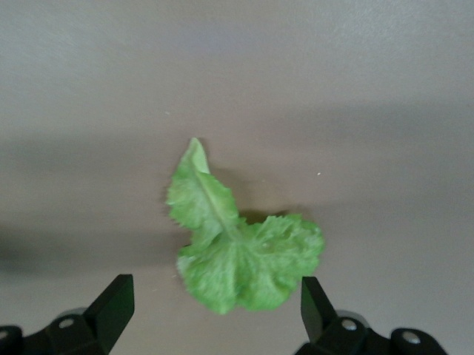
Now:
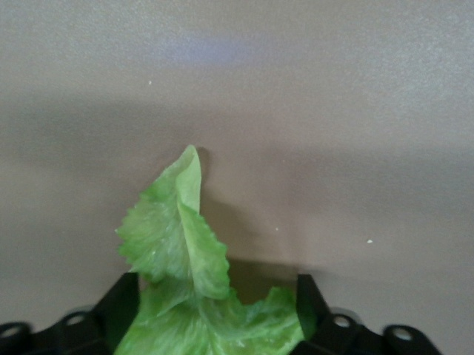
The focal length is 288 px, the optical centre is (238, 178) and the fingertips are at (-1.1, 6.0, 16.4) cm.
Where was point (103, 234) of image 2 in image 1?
[155, 210]
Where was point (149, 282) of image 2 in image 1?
[193, 229]
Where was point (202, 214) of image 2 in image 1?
[212, 175]
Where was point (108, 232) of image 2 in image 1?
[158, 207]
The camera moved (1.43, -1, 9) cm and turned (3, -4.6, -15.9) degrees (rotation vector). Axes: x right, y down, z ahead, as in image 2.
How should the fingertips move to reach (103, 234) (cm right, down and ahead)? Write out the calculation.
Same point in image 1: (155, 210)
Lens distortion: small
With the camera's turn undone = (155, 210) rotated by (-3, 4.6, 15.9) degrees = (171, 204)
Disparity in x = 171 - 103 = 68 px
Pixels from centre = 171 - 238 = -67 px
Depth = (focal length * move right - pixels from centre * move ahead) / disparity = (288 * 1.43 - (-67) * 9) / 68 = (411.84 - (-603)) / 68 = 1014.84 / 68 = 14.9 cm
Right of the camera = (x - centre x) * depth / focal length = (103 - 238) * 14.9 / 288 = -7.0 cm
Down from the camera = (y - centre y) * depth / focal length = (234 - 178) * 14.9 / 288 = 2.9 cm
Offset = (right, down, depth) - fingertips = (-7.0, 2.9, 14.9) - (-1.1, 6.0, 16.4) = (-5.9, -3.1, -1.5) cm
Would the fingertips close on that exact spot? no
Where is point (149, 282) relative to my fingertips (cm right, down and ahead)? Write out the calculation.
Same point in image 1: (193, 229)
Lens distortion: small
With the camera's turn undone = (193, 229) rotated by (-3, 4.6, 15.9) degrees = (202, 233)
Disparity in x = 202 - 149 = 53 px
Pixels from centre = 202 - 238 = -36 px
Depth = (focal length * move right - pixels from centre * move ahead) / disparity = (288 * 1.43 - (-36) * 9) / 53 = (411.84 - (-324)) / 53 = 735.84 / 53 = 13.9 cm
Right of the camera = (x - centre x) * depth / focal length = (149 - 238) * 13.9 / 288 = -4.3 cm
Down from the camera = (y - centre y) * depth / focal length = (282 - 178) * 13.9 / 288 = 5.0 cm
Offset = (right, down, depth) - fingertips = (-4.3, 5.0, 13.9) - (-1.1, 6.0, 16.4) = (-3.2, -1.0, -2.5) cm
Would the fingertips close on that exact spot? maybe
